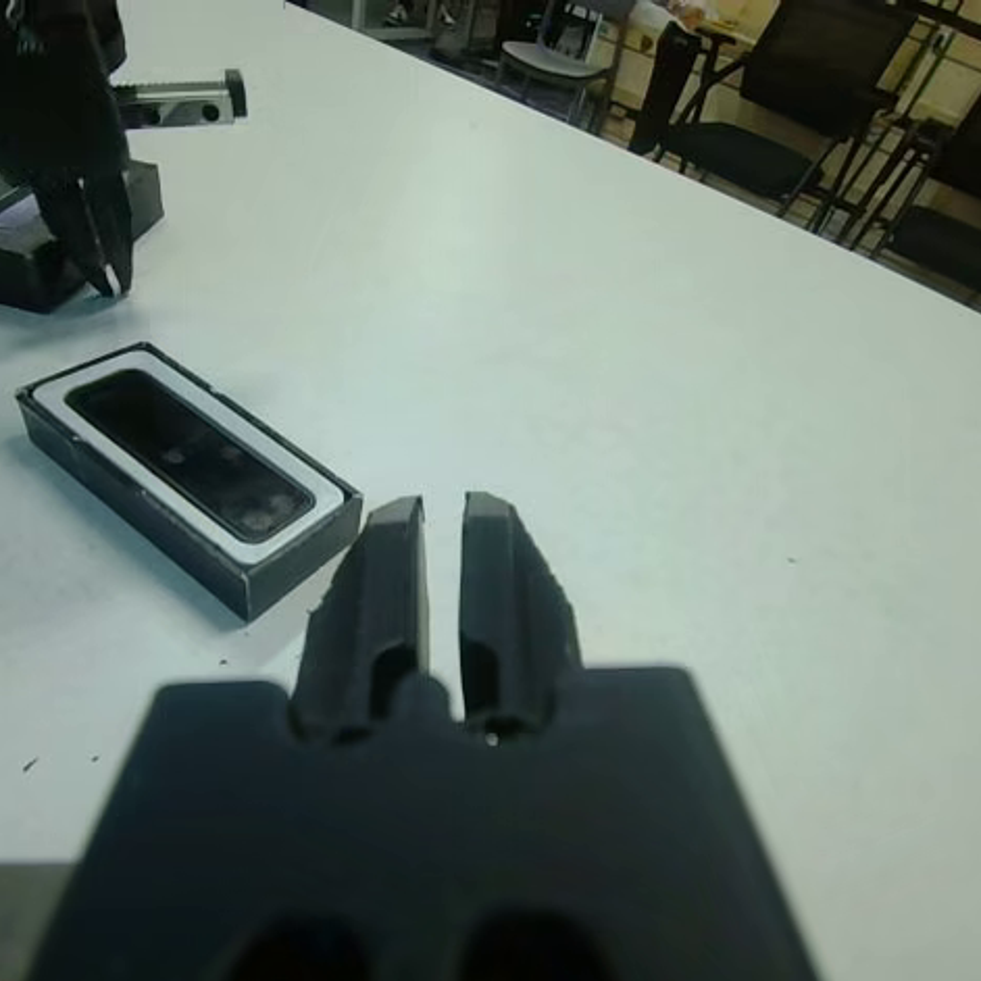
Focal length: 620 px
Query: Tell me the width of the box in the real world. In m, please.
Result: 0.05 m
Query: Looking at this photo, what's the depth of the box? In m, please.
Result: 0.19 m
